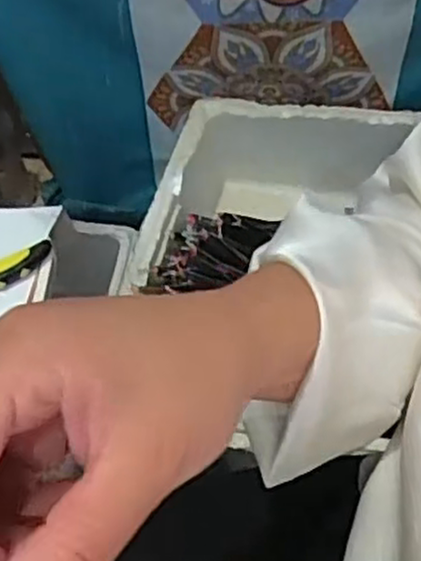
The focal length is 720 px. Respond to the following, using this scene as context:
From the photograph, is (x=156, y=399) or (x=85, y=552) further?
(x=156, y=399)

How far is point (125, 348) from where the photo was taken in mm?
219

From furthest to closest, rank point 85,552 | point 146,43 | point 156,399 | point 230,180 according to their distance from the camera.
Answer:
point 230,180, point 146,43, point 156,399, point 85,552

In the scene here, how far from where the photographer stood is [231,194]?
99.3 cm

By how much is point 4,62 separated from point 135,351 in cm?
69.2

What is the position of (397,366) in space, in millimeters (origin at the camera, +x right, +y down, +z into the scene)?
(79, 35, 305)

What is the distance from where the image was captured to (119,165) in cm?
96.4

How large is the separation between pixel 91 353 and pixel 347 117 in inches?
27.75

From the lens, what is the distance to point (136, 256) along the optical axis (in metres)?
0.780

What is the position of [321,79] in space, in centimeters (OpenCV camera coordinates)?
(13.7, -24.9, 85.8)

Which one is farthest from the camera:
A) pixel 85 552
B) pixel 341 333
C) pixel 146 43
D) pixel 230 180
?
pixel 230 180

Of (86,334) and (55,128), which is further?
(55,128)

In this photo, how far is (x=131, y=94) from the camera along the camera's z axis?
2.927 ft

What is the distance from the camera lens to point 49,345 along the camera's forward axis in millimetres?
208

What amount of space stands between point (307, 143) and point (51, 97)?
1.069ft

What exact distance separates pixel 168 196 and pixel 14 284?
366 mm

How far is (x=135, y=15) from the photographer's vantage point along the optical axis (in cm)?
79.5

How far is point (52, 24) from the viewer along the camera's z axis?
0.781 meters

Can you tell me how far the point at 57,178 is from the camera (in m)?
0.945

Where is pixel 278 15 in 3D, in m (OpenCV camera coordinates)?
(0.077, -0.300, 0.780)

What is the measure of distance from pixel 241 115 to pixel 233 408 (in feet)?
2.256

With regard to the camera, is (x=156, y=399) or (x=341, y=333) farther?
(x=341, y=333)
